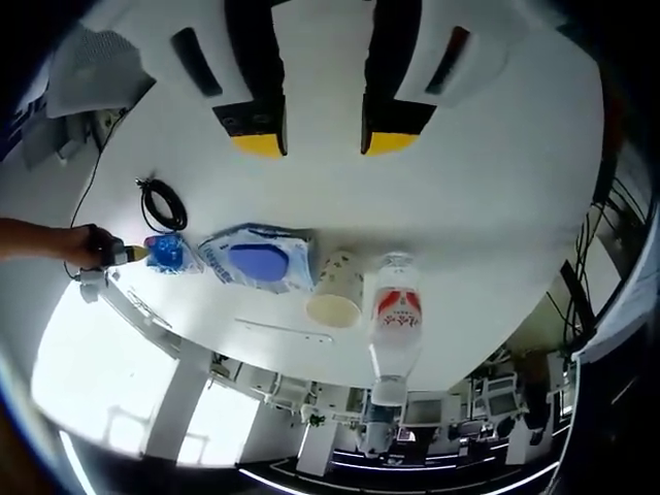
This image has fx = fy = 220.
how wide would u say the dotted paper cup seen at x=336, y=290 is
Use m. 0.054 m.
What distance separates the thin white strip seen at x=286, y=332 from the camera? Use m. 0.528 m.
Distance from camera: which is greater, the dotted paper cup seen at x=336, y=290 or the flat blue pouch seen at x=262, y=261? The flat blue pouch.
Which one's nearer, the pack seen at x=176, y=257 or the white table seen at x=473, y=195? The white table.
